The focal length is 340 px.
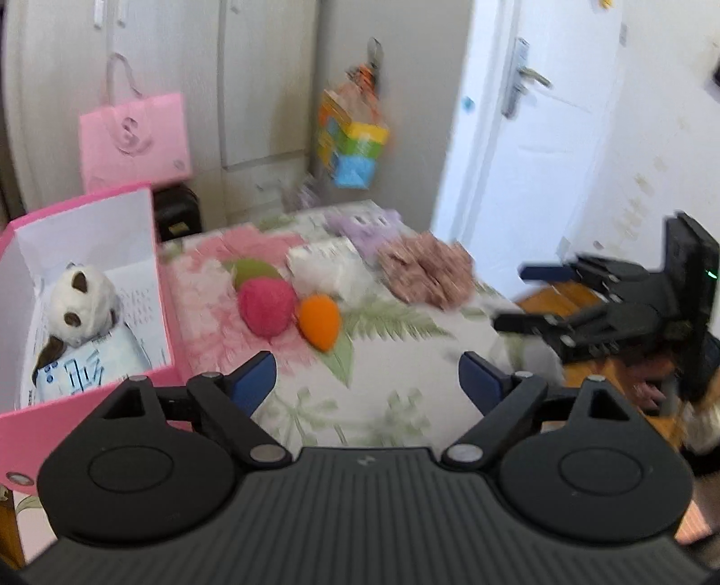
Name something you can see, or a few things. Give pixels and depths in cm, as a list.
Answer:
- panda plush [83, 302]: 22.7 cm
- tissue pack [86, 369]: 21.1 cm
- white door [540, 135]: 86.2 cm
- orange egg-shaped sponge [320, 320]: 29.8 cm
- pink floral scrunchie [428, 270]: 37.4 cm
- green ball [252, 270]: 32.8 cm

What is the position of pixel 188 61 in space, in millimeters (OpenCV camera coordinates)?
(-519, -643, 740)

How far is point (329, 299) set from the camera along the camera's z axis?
1.028 feet

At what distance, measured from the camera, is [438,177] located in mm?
778

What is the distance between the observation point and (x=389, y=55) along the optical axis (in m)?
0.77

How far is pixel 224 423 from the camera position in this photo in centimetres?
7.0

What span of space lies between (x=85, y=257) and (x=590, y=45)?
1.43m

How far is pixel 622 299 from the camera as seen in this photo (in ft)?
0.67

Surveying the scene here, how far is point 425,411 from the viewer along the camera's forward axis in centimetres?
26.2

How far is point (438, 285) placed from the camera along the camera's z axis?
0.36 metres

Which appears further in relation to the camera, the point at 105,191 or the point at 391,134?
the point at 391,134

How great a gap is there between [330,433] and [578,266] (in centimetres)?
26.2

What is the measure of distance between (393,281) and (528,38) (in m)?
0.78

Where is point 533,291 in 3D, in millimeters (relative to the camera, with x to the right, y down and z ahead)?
(844, 61, 1523)

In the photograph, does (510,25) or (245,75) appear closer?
(510,25)

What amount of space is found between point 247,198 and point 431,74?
0.78 metres

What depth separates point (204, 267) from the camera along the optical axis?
1.248ft
